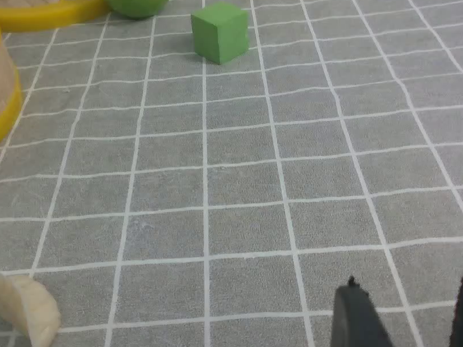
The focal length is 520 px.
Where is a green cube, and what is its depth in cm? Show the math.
Pixel: (219, 20)
Endpoints: (193, 34), (247, 32)
Size in pixels = √((247 - 193)² + (34 - 32)²) = 54 px
Physical size ≈ 4.5 cm
Distance = focal length · physical size / size in pixels = 520 · 4.5 / 54 = 43.3 cm
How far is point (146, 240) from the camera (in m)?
0.30
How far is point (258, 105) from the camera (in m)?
0.39
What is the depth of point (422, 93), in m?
0.38
